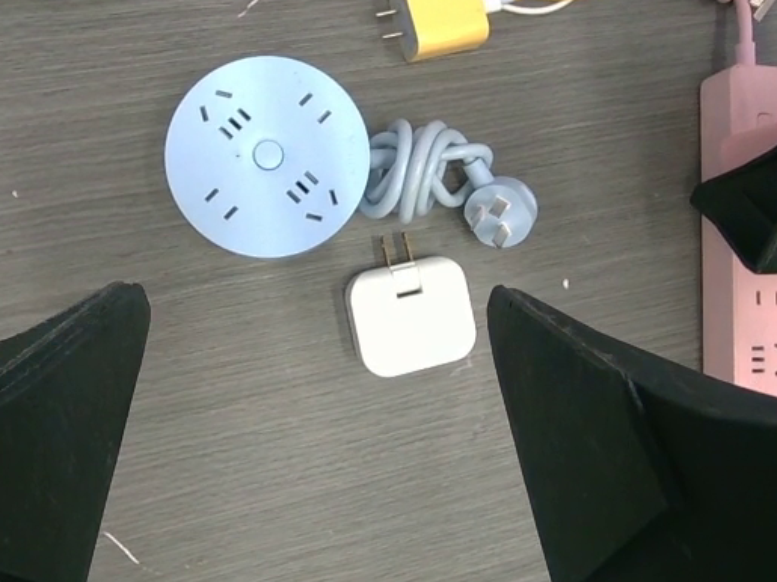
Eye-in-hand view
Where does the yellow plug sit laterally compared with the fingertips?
Right: 6.2 cm
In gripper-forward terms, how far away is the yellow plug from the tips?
20.8 cm
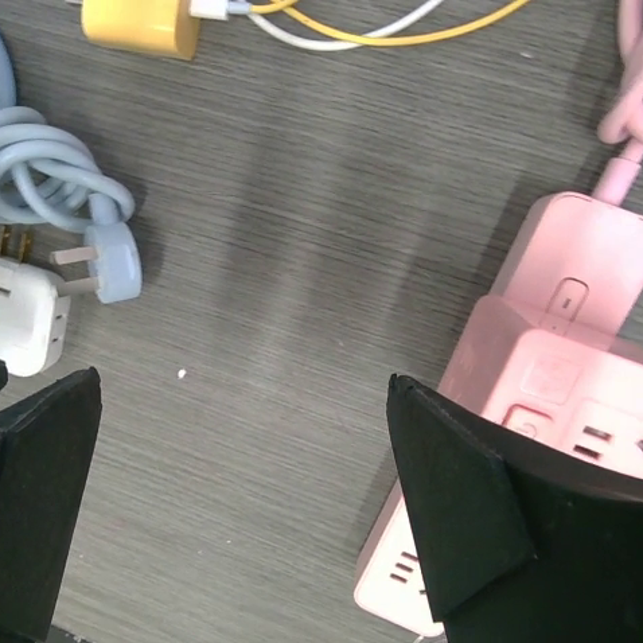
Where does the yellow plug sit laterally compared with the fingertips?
Left: 3.5 cm
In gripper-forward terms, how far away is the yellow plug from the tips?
14.3 cm
